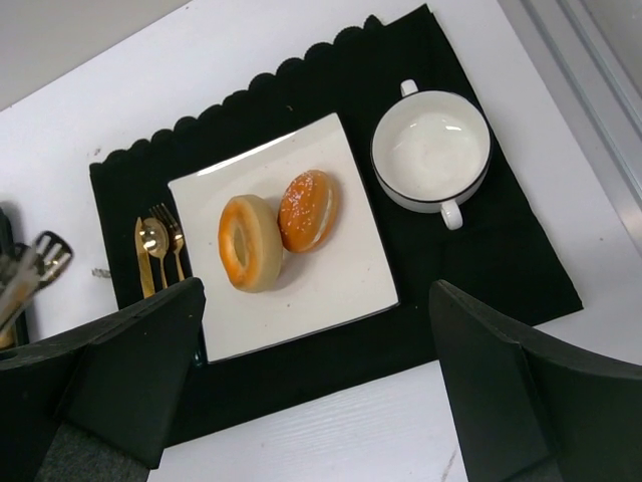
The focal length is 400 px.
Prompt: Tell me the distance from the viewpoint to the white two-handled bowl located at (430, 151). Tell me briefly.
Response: The white two-handled bowl located at (430, 151) sits about 395 millimeters away.

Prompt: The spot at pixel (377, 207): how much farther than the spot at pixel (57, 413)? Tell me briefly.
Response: My estimate is 328 millimeters.

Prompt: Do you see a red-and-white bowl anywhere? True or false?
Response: false

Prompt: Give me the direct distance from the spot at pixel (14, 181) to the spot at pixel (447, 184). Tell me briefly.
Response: My estimate is 599 millimeters.

